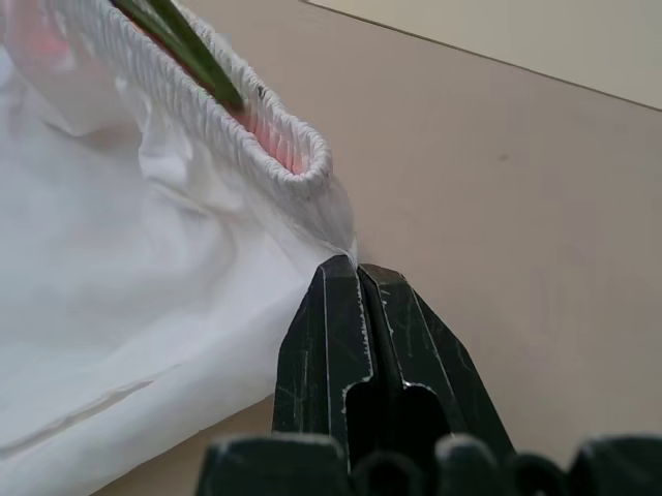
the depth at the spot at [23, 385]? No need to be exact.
The camera is separated from the spot at [23, 385] by 157 millimeters.
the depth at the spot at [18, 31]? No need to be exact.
The camera is separated from the spot at [18, 31] by 180 millimeters.
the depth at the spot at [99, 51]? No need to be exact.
The camera is separated from the spot at [99, 51] by 140 millimeters.
